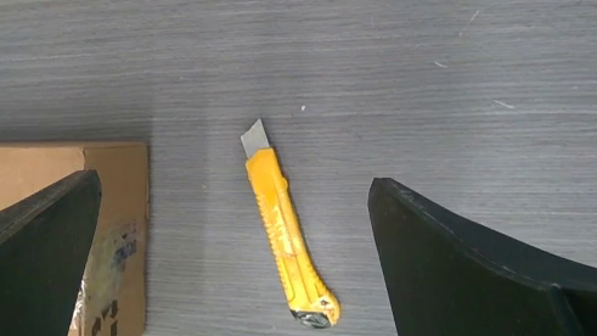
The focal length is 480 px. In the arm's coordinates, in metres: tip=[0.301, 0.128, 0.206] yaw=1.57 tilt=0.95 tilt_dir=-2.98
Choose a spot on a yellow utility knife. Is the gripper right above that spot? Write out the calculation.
Yellow utility knife: pixel (315, 308)
Spot straight below the gripper: (295, 169)
Offset right in the picture ≈ 0.015 m
Offset up in the picture ≈ -0.094 m
Picture right, in the arm's axes = (cos(yaw), sin(yaw)) = (cos(1.57), sin(1.57)) = (0.001, 1.000)
Picture up, in the arm's axes = (-sin(yaw), cos(yaw)) = (-1.000, 0.001)
Move = offset right · picture right + offset up · picture up = 0.015 · (0.001, 1.000) + (-0.094) · (-1.000, 0.001) = (0.094, 0.015) m
Target = tip + move = (0.301, 0.128) + (0.094, 0.015) = (0.395, 0.143) m
Length of the move = √(0.094² + 0.015²) = 0.095 m
Lined up (within 0.02 m)? 0.095 ≥ 0.02, so no
